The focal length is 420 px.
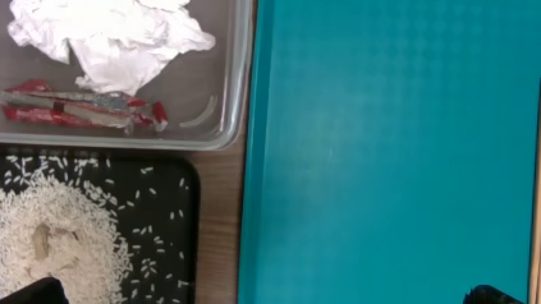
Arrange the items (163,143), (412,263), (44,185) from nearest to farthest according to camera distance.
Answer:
(163,143) → (44,185) → (412,263)

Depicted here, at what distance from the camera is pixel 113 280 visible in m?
0.362

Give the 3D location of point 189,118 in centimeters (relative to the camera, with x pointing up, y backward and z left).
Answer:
(2.9, -36.3, 7.0)

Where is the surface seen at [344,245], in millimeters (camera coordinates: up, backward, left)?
(-86, -380, -68)

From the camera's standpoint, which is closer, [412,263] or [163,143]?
[163,143]

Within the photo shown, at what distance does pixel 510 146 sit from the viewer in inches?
15.48

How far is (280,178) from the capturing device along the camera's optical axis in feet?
1.228

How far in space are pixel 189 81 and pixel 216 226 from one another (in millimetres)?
131

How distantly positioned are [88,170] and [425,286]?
323 mm

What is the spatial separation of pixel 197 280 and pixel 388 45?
27.4 centimetres

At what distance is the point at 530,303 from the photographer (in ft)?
1.288

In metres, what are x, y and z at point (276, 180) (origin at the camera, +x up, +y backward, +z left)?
(-0.026, -0.374, -0.006)

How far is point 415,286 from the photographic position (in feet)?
1.267

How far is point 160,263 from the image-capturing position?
366 mm

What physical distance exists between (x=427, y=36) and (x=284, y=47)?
13.4 centimetres

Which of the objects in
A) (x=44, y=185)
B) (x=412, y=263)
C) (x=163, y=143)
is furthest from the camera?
(x=412, y=263)

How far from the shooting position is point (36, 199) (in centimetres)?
35.4

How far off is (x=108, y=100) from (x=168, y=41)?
7.6cm

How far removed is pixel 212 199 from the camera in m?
0.370

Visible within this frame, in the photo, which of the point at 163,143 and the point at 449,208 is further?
the point at 449,208

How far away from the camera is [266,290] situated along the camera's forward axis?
37.4 centimetres

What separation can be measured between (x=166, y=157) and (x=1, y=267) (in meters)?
0.170
